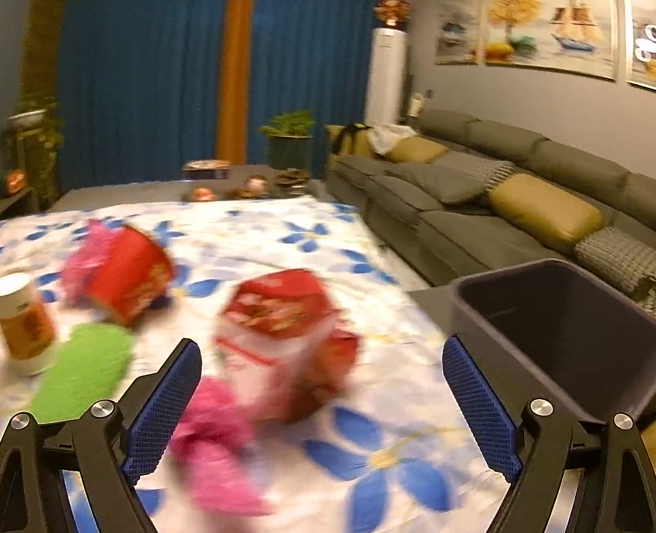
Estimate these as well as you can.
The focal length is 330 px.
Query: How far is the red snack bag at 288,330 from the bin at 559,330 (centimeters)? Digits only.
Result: 37.4
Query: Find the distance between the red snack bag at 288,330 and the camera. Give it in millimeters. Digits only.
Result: 229
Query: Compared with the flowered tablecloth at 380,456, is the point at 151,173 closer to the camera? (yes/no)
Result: No
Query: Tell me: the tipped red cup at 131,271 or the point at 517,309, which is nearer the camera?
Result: tipped red cup at 131,271
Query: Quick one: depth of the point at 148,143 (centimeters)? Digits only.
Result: 262.9
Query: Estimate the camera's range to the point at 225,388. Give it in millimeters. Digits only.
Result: 182
